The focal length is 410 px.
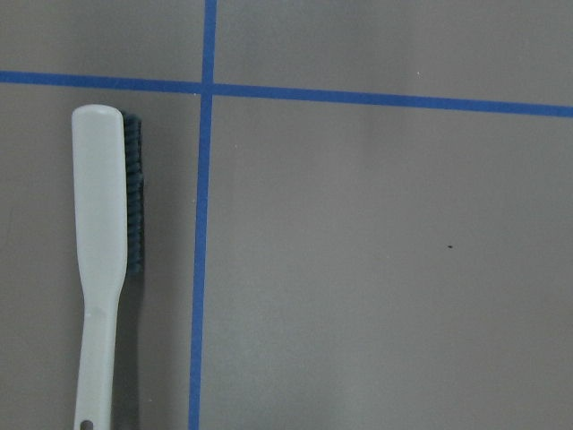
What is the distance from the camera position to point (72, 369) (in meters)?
0.381

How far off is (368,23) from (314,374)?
12.77 inches

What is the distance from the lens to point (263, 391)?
391 mm

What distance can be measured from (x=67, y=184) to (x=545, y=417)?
506mm

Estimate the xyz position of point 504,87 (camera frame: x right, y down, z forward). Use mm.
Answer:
(198, -115, 377)

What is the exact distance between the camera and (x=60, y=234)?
0.371m

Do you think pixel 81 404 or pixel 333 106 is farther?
pixel 333 106

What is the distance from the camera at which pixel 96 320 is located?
31.4cm

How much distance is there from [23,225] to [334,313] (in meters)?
0.292

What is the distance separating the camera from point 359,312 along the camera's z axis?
1.277ft

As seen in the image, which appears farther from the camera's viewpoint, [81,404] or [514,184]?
[514,184]

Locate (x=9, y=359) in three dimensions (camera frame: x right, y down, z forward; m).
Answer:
(-0.255, 0.134, 0.377)

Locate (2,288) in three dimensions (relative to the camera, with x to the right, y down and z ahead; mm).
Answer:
(-258, 68, 372)

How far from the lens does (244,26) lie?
1.188ft

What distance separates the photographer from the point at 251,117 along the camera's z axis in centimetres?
36.9

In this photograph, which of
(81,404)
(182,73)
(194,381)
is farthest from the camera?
(194,381)

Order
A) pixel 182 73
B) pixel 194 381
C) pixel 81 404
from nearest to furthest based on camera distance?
pixel 81 404 < pixel 182 73 < pixel 194 381

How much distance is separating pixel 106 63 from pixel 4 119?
102mm

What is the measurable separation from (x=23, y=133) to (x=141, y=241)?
0.453 ft

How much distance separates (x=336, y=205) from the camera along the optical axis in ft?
1.246

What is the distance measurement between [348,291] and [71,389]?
27.3 cm

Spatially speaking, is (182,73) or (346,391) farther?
(346,391)

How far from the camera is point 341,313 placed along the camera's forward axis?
15.30 inches
